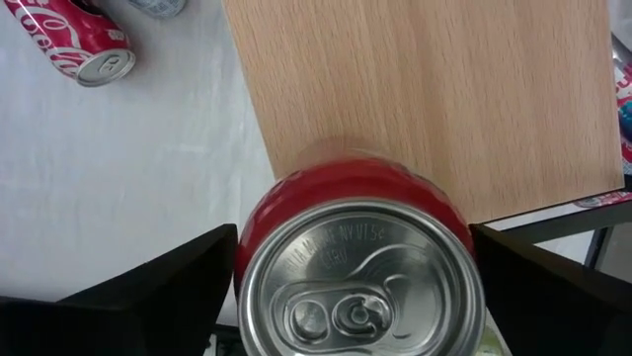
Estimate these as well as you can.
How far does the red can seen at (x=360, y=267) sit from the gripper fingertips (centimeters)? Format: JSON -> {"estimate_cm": 3.5}
